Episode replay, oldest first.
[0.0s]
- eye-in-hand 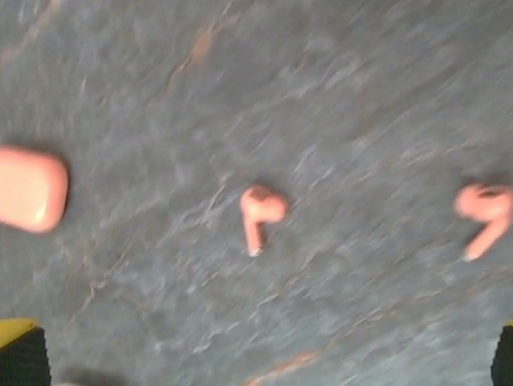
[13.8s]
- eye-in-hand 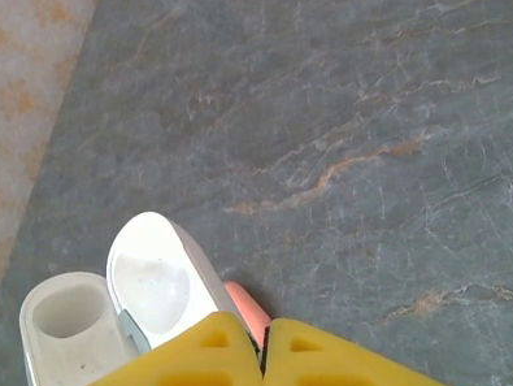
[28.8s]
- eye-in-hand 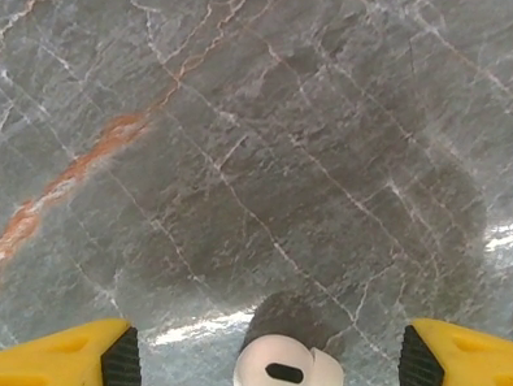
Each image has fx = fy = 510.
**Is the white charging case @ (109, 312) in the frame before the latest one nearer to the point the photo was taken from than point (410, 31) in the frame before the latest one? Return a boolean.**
true

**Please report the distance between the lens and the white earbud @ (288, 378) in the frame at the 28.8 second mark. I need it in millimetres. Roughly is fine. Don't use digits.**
one hundred three millimetres

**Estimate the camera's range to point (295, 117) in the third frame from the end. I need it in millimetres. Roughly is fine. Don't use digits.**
two hundred forty-eight millimetres

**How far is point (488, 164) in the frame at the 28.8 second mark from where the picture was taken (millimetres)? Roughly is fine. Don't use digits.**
ninety-seven millimetres

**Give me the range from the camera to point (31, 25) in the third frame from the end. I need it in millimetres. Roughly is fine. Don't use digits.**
three hundred eighteen millimetres

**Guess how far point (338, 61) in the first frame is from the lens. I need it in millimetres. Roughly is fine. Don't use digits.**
two hundred thirty-eight millimetres

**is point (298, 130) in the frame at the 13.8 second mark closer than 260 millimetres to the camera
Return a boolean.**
false

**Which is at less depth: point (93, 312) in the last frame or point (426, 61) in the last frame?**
point (426, 61) in the last frame

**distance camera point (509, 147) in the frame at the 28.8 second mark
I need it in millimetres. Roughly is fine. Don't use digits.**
ninety-six millimetres

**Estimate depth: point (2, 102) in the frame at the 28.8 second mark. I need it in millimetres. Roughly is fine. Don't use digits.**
one hundred nine millimetres

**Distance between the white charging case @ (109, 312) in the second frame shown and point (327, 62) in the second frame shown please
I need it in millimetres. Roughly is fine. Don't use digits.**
three hundred twenty-two millimetres

